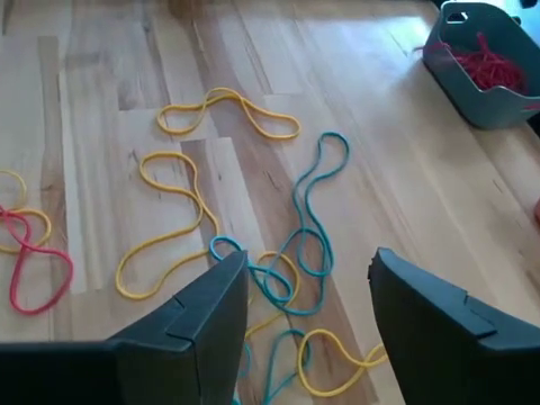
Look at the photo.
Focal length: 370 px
Input: Whether the teal basket at 495,108 is to the gripper's right. Answer yes or no.
Output: Yes.
Input: How far ahead of the fingertips, along the gripper's axis, is the teal basket at 495,108?
Output: 29.0 cm.
Input: For the tool to point directly at the teal basket at 495,108, does it move up or down in the camera picture?
Output: Up.
